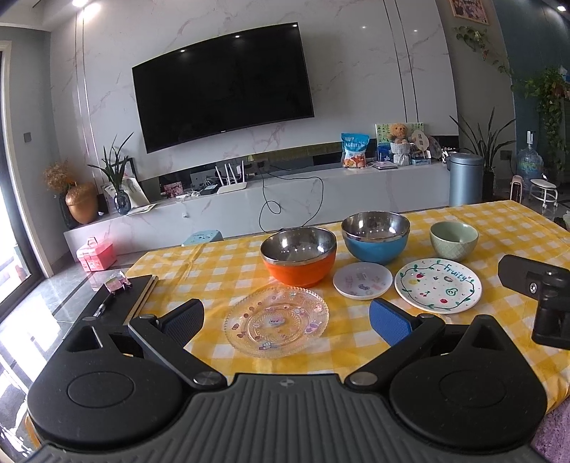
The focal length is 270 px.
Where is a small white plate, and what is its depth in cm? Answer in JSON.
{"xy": [361, 280], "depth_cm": 41.6}
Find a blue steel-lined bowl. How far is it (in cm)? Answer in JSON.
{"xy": [374, 243], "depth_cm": 40.3}
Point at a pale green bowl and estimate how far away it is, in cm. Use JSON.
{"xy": [458, 233], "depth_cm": 43.3}
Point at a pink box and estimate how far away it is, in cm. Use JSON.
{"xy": [96, 256], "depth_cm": 152.4}
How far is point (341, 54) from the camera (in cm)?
145.3
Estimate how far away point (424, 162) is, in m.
1.593
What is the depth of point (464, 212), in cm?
58.7
